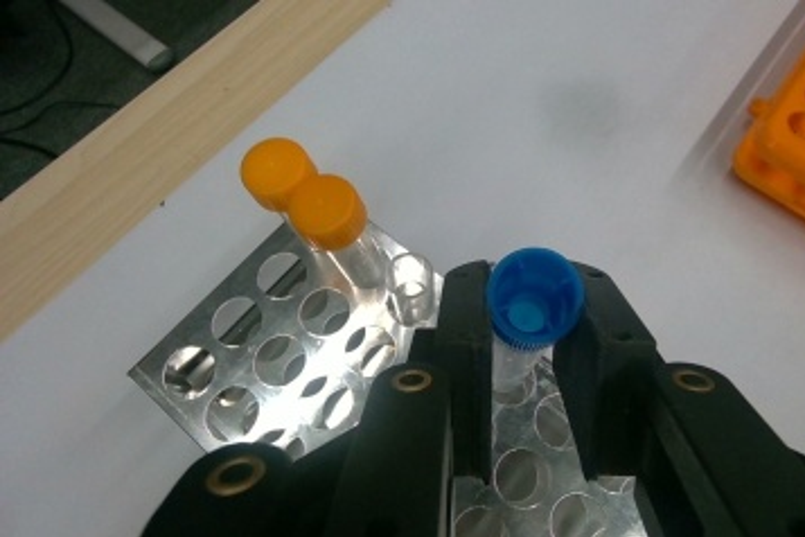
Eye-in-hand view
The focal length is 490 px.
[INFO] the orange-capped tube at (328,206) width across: 1.7 cm
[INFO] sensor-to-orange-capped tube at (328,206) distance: 14.3 cm
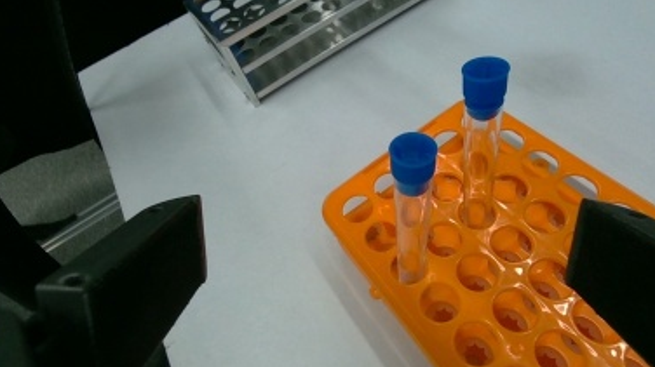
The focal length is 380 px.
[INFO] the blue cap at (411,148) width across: 1.4 cm
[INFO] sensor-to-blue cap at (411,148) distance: 12.7 cm
